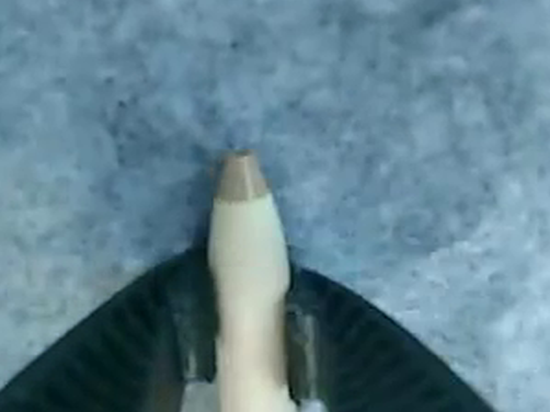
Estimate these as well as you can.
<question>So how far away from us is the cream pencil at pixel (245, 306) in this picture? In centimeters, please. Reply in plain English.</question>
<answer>The cream pencil at pixel (245, 306) is at a depth of 11.0 cm.</answer>
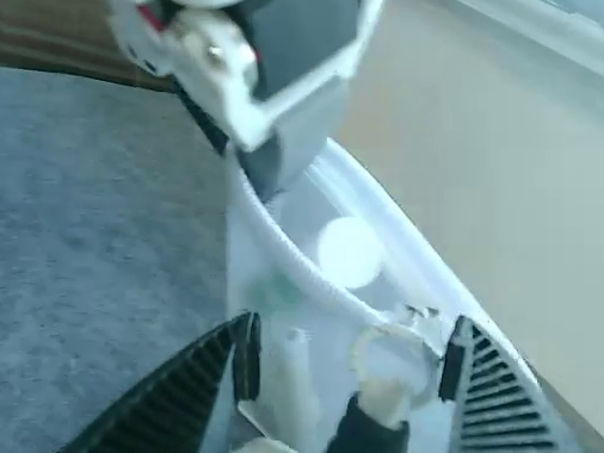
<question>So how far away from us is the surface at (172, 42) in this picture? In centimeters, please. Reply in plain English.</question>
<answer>The surface at (172, 42) is at a depth of 11.0 cm.</answer>
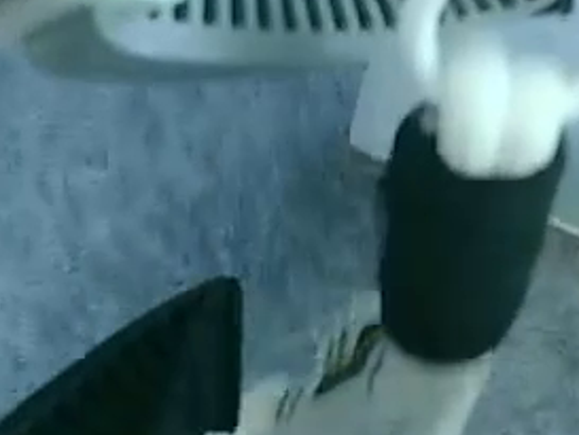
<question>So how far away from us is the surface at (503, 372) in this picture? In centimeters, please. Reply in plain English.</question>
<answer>The surface at (503, 372) is at a depth of 25.7 cm.</answer>
